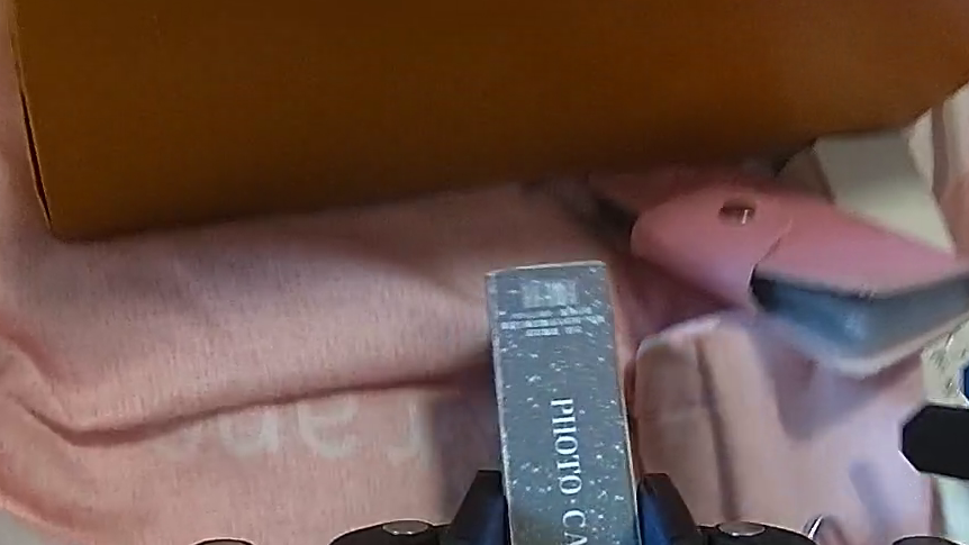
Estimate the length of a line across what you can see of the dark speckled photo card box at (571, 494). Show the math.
Physical size ≈ 2.1 cm
Opposite edges: (507, 501), (637, 488)
Size in pixels = √((637 - 507)² + (501 - 488)²) = 131 px
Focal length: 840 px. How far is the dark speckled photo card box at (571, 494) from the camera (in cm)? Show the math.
Depth = focal length · physical size / size in pixels = 840 · 2.1 / 131 = 13.5 cm
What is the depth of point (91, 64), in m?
0.116
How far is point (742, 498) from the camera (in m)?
0.193
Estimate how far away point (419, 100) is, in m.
0.169
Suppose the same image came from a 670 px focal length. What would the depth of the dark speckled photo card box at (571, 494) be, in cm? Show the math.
Depth = focal length · physical size / size in pixels = 670 · 2.1 / 131 = 10.7 cm
